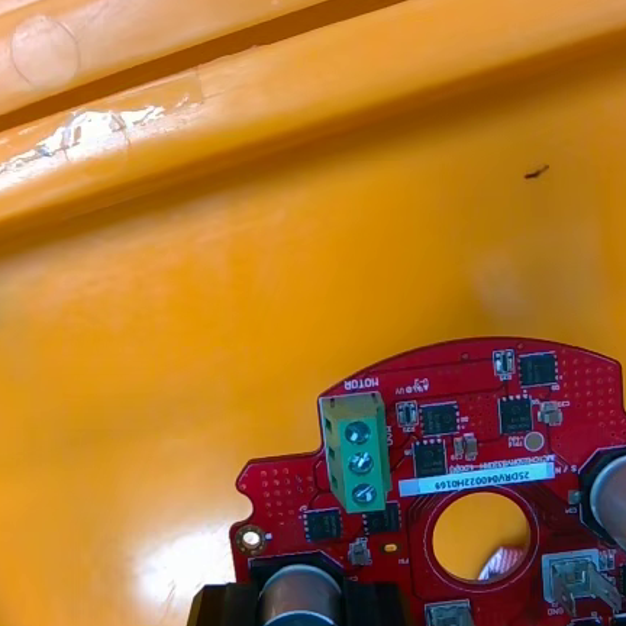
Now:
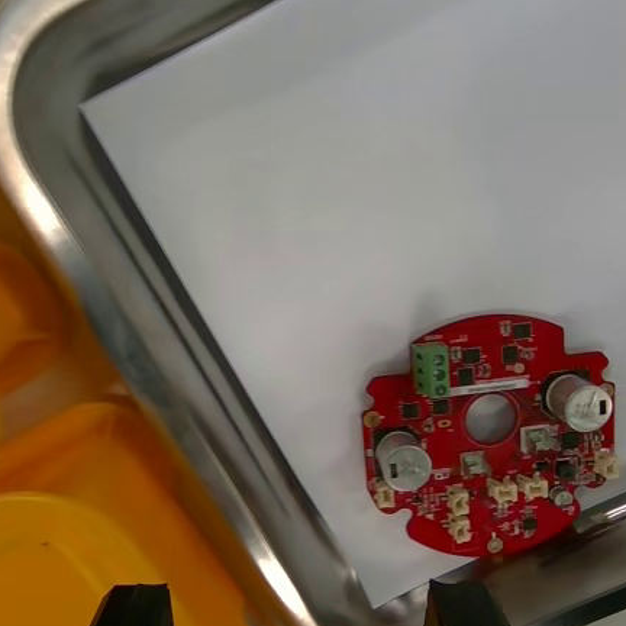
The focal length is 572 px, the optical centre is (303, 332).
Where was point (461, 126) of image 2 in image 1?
out of view
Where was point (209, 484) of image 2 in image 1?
out of view
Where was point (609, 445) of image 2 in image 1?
out of view
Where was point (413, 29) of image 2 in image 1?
out of view
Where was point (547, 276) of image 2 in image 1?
out of view
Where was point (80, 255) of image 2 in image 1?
out of view
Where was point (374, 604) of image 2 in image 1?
out of view
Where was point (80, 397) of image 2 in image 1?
out of view
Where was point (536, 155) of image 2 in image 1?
out of view
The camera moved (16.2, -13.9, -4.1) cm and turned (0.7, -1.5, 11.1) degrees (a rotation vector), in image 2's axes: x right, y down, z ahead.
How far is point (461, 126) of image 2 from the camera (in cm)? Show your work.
Match in image 1: out of view, so can't triangulate
Estimated depth: about 17.6 cm
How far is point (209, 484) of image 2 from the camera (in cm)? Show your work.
Match in image 1: out of view, so can't triangulate
Estimated depth: about 18.2 cm
